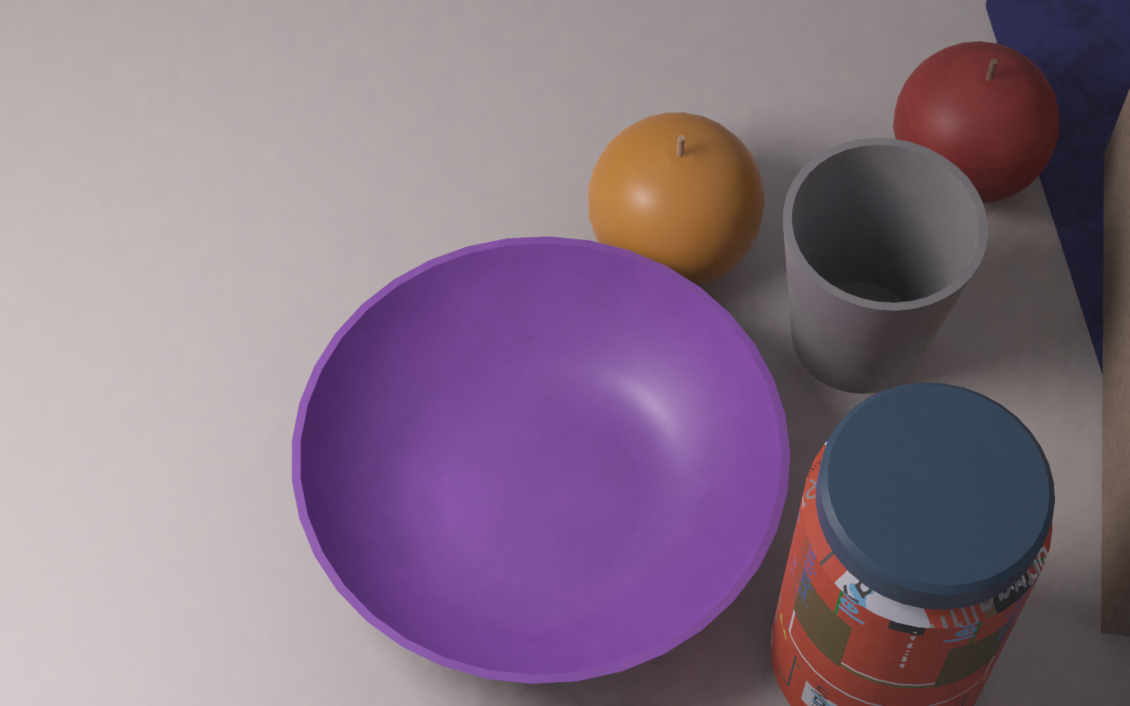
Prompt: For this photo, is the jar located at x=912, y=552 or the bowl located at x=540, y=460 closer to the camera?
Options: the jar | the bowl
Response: the jar

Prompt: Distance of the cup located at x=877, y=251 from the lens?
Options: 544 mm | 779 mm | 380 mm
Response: 779 mm

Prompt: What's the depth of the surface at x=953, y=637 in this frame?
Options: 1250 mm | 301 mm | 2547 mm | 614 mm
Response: 614 mm

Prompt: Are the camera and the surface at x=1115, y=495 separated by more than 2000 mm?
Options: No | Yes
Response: No

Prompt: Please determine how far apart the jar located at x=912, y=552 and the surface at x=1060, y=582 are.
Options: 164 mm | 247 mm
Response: 164 mm

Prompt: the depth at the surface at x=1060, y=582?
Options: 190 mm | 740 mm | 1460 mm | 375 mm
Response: 740 mm

